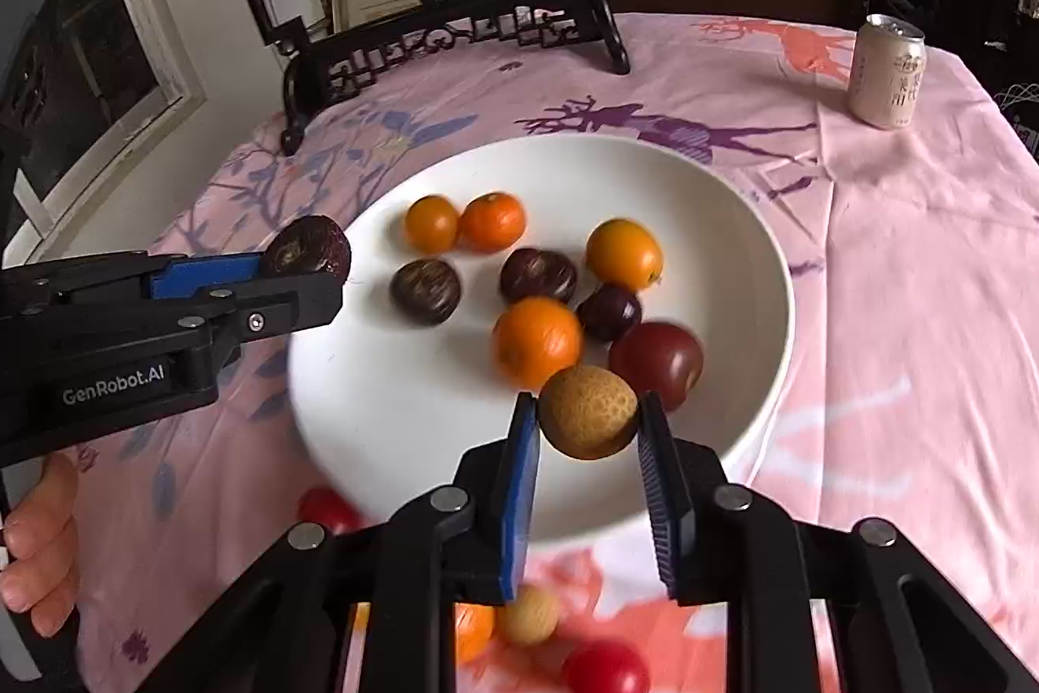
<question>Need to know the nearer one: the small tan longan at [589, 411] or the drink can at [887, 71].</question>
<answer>the small tan longan</answer>
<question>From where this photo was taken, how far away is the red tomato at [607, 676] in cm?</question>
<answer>about 12.2cm</answer>
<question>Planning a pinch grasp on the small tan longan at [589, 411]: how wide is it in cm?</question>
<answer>about 2.3cm</answer>
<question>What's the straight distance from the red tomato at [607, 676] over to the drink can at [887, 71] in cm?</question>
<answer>about 42.4cm</answer>
